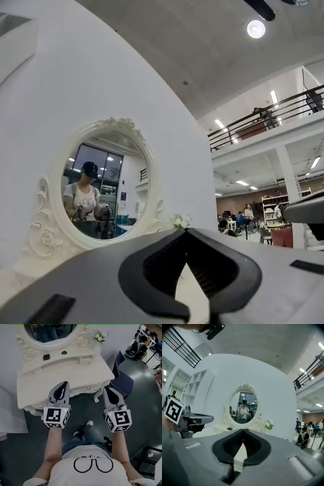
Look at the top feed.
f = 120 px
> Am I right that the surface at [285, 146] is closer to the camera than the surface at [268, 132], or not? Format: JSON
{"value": true}
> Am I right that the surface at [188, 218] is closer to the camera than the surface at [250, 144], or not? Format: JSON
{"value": true}
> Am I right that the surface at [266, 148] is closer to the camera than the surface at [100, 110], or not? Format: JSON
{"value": false}
